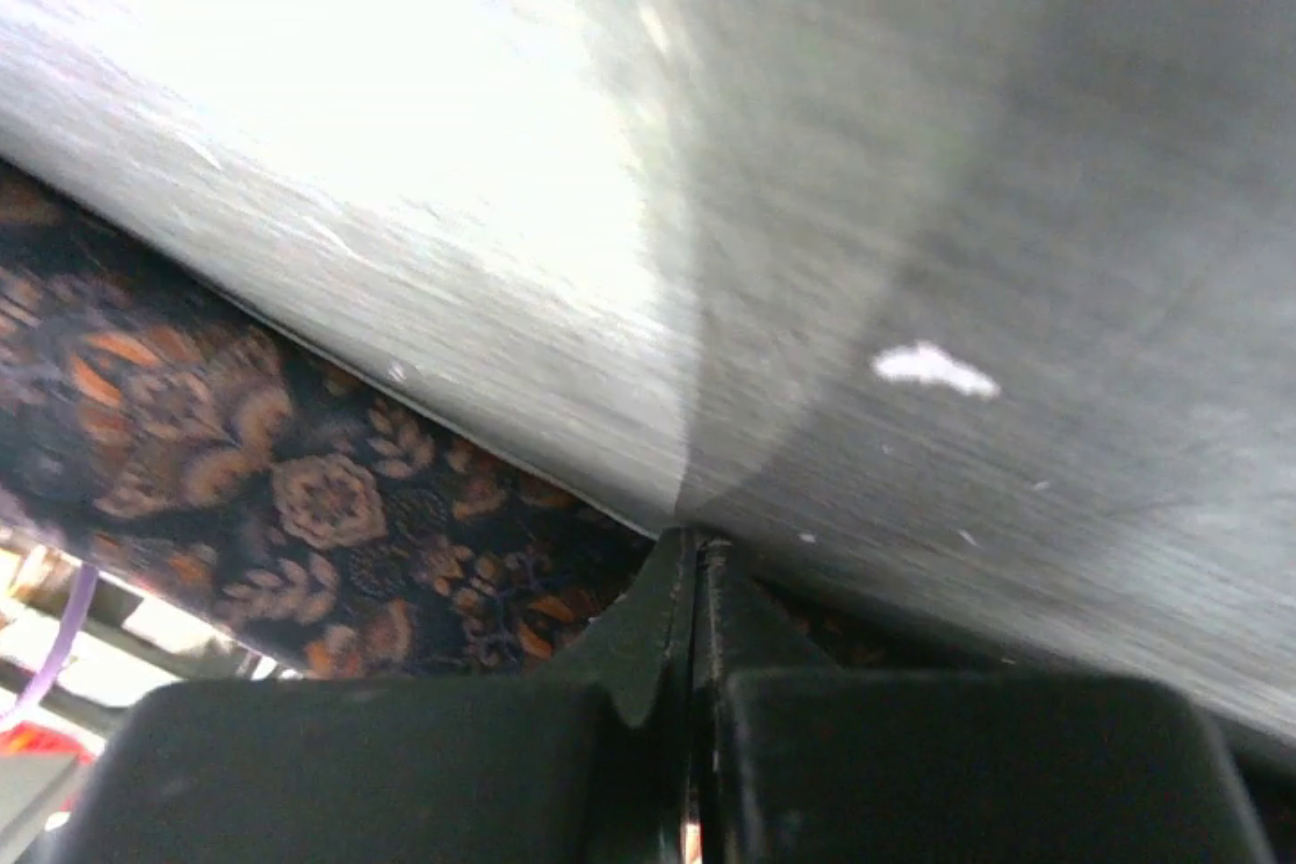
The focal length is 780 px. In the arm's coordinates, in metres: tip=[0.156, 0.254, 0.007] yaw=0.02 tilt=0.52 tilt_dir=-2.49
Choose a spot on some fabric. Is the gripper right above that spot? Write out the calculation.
Fabric: pixel (195, 458)
Spot straight below the gripper: (697, 527)
Offset right in the image ~ -0.080 m
Offset up in the image ~ 0.024 m
Image right, in the arm's axes = (cos(yaw), sin(yaw)) = (cos(0.02), sin(0.02)) = (1.000, 0.020)
Image up, in the arm's axes = (-sin(yaw), cos(yaw)) = (-0.020, 1.000)
Move = offset right * image right + offset up * image up = -0.080 * (1.000, 0.020) + 0.024 * (-0.020, 1.000) = (-0.080, 0.022) m
New position = tip + move = (0.156, 0.254) + (-0.080, 0.022) = (0.076, 0.276) m
Distance to move = sqrt((-0.080)**2 + 0.022**2) = 0.083 m
Lined up (within 0.02 m)? 0.083 >= 0.02, so no
